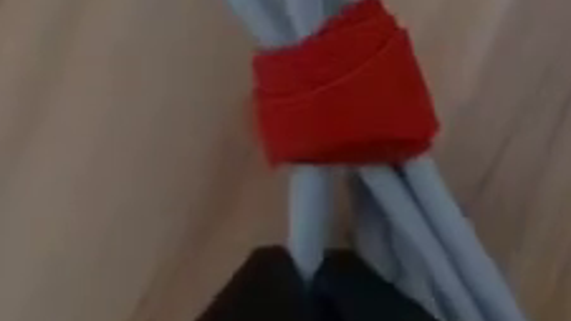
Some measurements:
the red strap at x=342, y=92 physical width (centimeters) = 2
